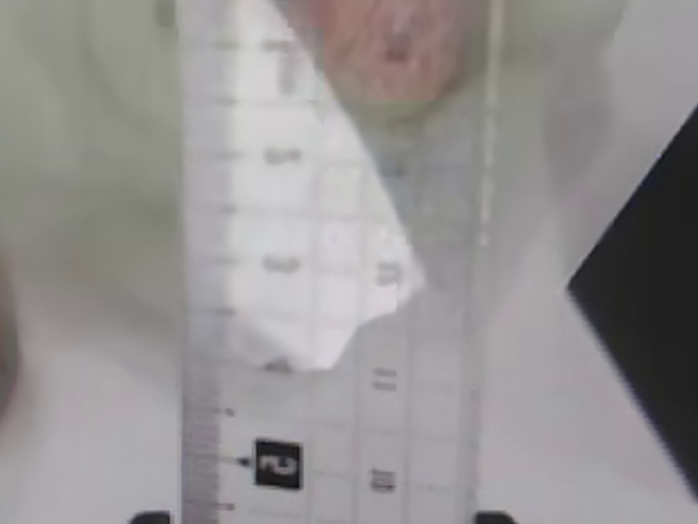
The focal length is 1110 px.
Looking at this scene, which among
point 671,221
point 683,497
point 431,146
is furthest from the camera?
point 683,497

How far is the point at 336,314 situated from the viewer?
104 mm

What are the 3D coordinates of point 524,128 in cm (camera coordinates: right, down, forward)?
(5.4, -4.1, 34.4)

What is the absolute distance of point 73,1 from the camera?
335 millimetres

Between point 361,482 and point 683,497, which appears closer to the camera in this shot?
point 361,482

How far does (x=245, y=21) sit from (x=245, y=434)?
0.128ft

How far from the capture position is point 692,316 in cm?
26.2

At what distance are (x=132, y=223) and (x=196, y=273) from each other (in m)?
0.227

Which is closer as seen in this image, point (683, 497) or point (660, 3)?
point (683, 497)

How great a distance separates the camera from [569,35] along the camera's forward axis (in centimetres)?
33.4

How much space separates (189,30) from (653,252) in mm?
186

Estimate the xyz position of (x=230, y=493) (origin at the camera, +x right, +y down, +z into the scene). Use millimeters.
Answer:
(-12, 23, 108)

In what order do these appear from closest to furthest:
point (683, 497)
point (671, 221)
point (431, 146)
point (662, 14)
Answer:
1. point (431, 146)
2. point (671, 221)
3. point (683, 497)
4. point (662, 14)

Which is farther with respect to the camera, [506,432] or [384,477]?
[506,432]

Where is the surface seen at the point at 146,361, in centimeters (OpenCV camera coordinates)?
(-5.8, 2.9, 31.6)

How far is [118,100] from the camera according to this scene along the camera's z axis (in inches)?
12.77

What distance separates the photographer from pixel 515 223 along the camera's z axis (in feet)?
1.098

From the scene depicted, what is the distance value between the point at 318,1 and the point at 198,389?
38mm

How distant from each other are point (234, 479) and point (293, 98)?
0.122 ft

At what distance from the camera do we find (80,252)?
326 millimetres

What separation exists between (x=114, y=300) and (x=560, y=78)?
0.501 ft

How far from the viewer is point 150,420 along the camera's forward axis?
0.311 metres

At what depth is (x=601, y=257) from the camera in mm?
296
